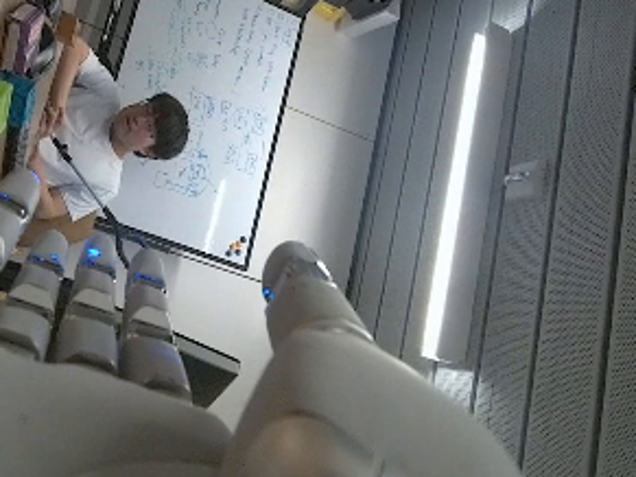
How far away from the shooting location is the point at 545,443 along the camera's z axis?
5.421 feet

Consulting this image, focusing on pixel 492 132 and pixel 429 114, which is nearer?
pixel 492 132

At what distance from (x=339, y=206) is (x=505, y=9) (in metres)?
1.05

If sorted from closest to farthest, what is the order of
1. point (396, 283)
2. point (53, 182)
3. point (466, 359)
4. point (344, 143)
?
point (53, 182) < point (466, 359) < point (396, 283) < point (344, 143)

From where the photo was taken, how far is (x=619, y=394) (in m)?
1.54

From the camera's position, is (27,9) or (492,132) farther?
(492,132)

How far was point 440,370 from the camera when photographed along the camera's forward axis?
2.05 m

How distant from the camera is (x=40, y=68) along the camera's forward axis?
2.650 feet

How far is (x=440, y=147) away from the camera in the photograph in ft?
8.10

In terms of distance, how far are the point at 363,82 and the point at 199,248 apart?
143.0cm

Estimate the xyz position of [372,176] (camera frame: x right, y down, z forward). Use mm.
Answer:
(264, -314, 2851)

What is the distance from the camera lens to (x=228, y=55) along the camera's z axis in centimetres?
224.2

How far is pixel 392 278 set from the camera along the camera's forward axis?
2.47m

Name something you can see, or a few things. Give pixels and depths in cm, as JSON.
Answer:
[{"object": "whiteboard", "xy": [215, 106], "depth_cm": 217.1}, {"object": "seated person", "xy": [116, 143], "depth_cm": 168.5}]

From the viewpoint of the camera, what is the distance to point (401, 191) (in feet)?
8.61

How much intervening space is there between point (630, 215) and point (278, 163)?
4.714 ft

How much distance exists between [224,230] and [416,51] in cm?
146.1

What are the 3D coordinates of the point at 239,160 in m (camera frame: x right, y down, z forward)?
(-0.365, -0.327, 2.199)
